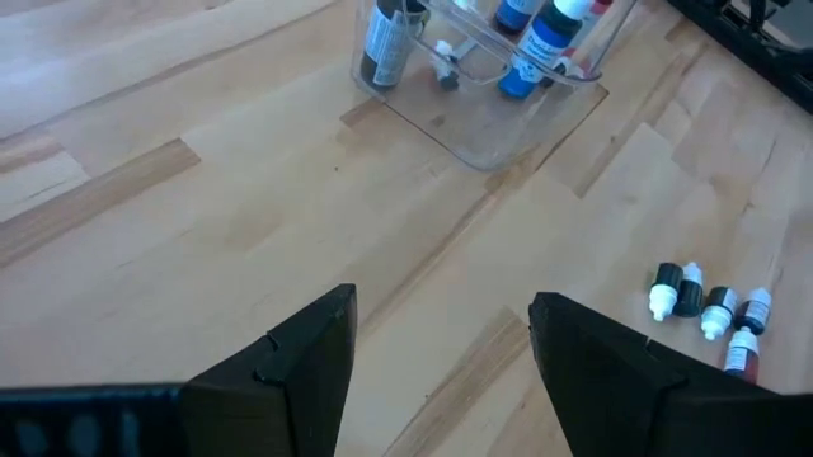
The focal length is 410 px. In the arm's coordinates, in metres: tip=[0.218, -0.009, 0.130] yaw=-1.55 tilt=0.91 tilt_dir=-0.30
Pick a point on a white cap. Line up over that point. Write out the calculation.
White cap: pixel (692, 273)
Where the gripper would land: (333, 384)
Error right in the image ≈ 0.271 m
Error up in the image ≈ 0.091 m
Image right, in the arm's axes = (cos(yaw), sin(yaw)) = (cos(-1.55), sin(-1.55)) = (0.021, -1.000)
Image up, in the arm's axes = (-sin(yaw), cos(yaw)) = (1.000, 0.021)
Move = error right * image right + error up * image up = 0.271 * (0.021, -1.000) + 0.091 * (1.000, 0.021) = (0.097, -0.269) m
New position = tip + move = (0.218, -0.009) + (0.097, -0.269) = (0.315, -0.278) m
Distance to move = sqrt(0.097^2 + (-0.269)^2) = 0.286 m
Lined up before the move (within 0.02 m)? 0.286 >= 0.02, so no
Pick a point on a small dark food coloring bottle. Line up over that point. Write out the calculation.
Small dark food coloring bottle: pixel (752, 316)
Where the gripper would land: (333, 384)
Error right in the image ≈ 0.311 m
Error up in the image ≈ 0.060 m
Image right, in the arm's axes = (cos(yaw), sin(yaw)) = (cos(-1.55), sin(-1.55)) = (0.021, -1.000)
Image up, in the arm's axes = (-sin(yaw), cos(yaw)) = (1.000, 0.021)
Move = error right * image right + error up * image up = 0.311 * (0.021, -1.000) + 0.060 * (1.000, 0.021) = (0.067, -0.310) m
New position = tip + move = (0.218, -0.009) + (0.067, -0.310) = (0.285, -0.319) m
Distance to move = sqrt(0.067^2 + (-0.310)^2) = 0.317 m
Lined up before the move (within 0.02 m)? 0.317 >= 0.02, so no
